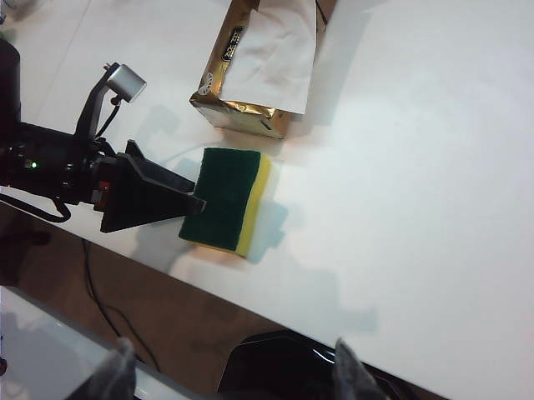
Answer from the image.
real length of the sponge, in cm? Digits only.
10
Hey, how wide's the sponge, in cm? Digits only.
7
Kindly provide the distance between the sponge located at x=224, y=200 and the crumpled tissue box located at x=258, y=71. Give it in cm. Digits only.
13
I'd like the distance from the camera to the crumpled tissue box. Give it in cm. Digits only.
37
